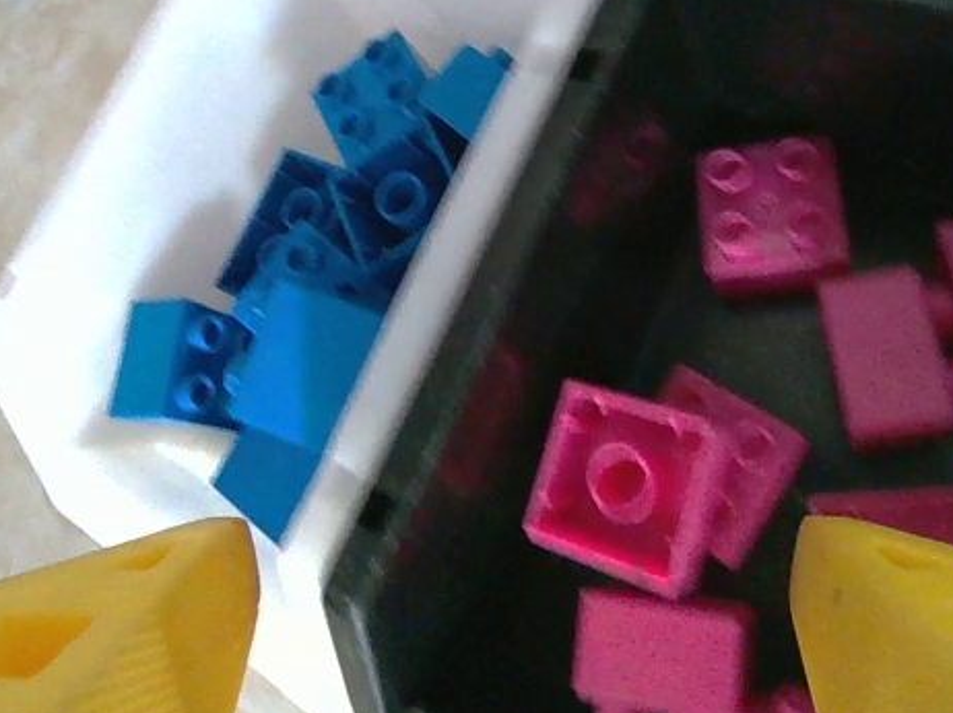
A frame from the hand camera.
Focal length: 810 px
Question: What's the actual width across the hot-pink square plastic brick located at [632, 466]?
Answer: 35 mm

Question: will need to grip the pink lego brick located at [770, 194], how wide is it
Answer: 32 mm

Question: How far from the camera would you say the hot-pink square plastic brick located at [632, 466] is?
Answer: 160 mm

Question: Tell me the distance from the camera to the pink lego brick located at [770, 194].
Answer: 187 mm

